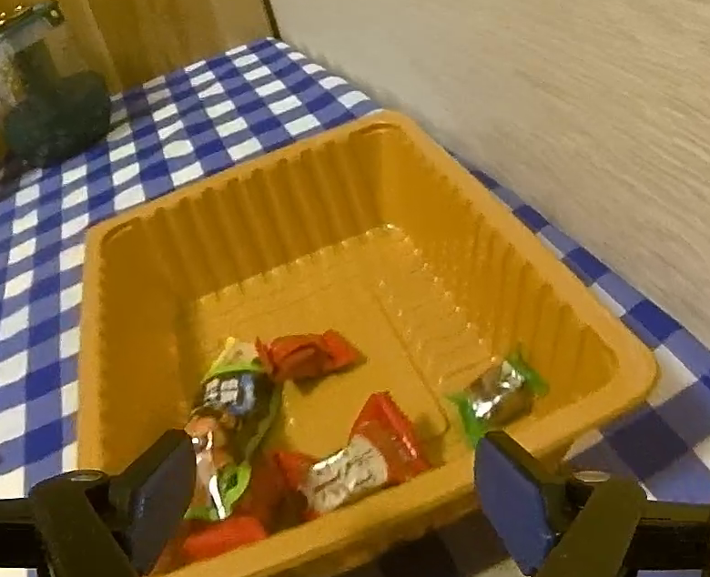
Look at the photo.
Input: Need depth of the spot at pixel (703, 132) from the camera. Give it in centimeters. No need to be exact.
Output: about 25 cm
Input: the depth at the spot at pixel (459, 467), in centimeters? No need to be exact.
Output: about 22 cm
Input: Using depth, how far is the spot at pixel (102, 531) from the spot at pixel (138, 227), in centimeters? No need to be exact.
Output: about 35 cm
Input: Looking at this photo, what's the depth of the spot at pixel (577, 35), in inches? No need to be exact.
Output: about 12 in
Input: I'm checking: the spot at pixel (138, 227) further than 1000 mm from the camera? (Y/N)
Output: N
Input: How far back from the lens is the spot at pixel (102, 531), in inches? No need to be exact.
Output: about 3 in
